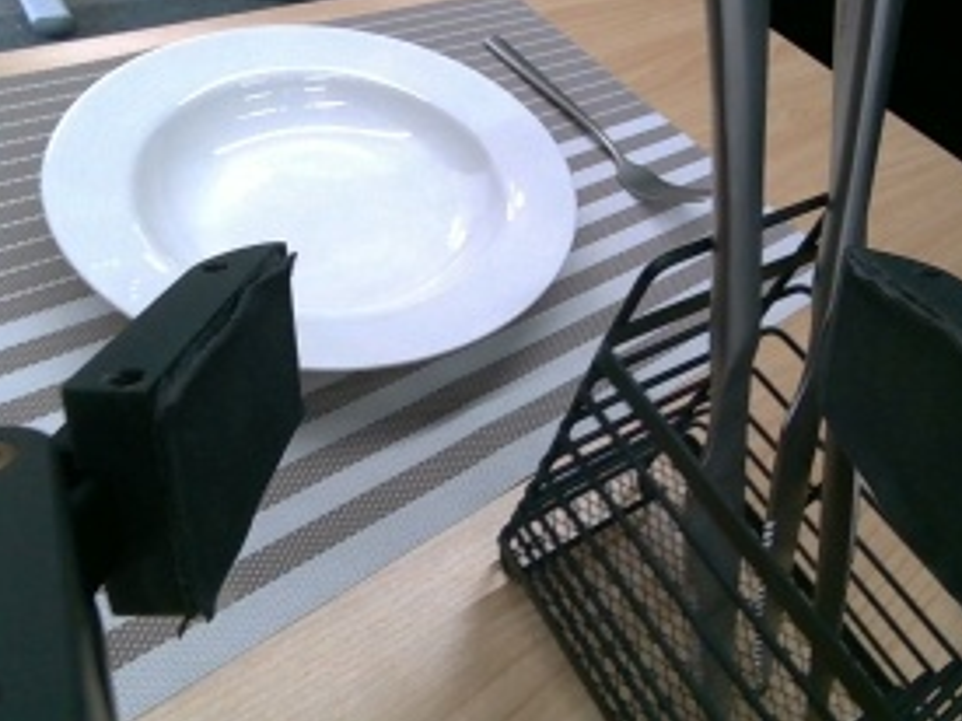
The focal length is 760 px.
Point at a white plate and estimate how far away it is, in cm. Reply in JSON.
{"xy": [320, 138], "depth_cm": 36.2}
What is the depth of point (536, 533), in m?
0.258
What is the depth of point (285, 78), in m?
0.360
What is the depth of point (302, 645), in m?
0.224
